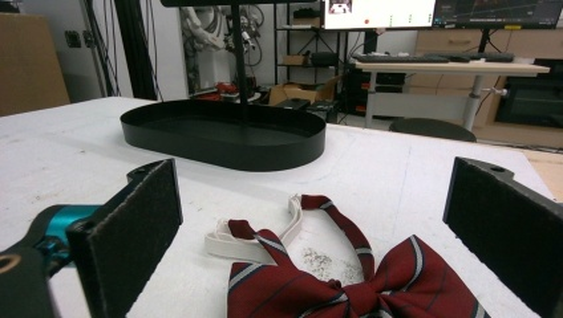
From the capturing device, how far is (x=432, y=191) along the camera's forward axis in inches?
10.39

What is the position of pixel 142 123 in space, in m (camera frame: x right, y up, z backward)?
(-0.218, 0.055, -0.454)

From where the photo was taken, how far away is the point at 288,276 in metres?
0.141

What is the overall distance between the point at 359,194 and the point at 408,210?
43mm

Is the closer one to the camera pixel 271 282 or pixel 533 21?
pixel 271 282

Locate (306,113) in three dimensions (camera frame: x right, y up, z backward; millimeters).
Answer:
(36, 65, -412)

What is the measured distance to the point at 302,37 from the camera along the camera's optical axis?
11.092 feet

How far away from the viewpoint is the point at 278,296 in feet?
0.452

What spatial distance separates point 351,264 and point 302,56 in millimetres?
3336

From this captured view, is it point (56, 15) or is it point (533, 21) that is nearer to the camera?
point (533, 21)

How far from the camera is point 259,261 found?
0.602 ft

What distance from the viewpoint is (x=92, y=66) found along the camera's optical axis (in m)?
1.956

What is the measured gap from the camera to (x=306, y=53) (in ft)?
11.329

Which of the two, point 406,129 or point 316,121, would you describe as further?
point 406,129

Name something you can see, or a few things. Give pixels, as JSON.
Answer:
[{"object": "bow tie", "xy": [359, 297]}]

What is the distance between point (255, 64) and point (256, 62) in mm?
30

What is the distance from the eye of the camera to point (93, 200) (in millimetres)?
251

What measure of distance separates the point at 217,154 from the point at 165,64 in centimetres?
225.1
